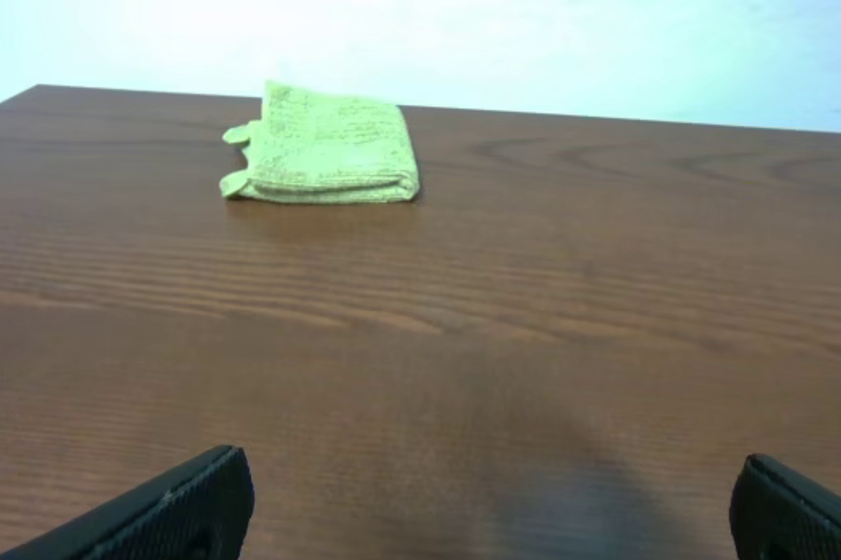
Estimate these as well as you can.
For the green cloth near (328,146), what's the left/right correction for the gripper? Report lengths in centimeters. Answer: Estimate: 13.3 cm to the left.
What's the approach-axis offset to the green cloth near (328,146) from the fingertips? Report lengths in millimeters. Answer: 373 mm along the approach axis.
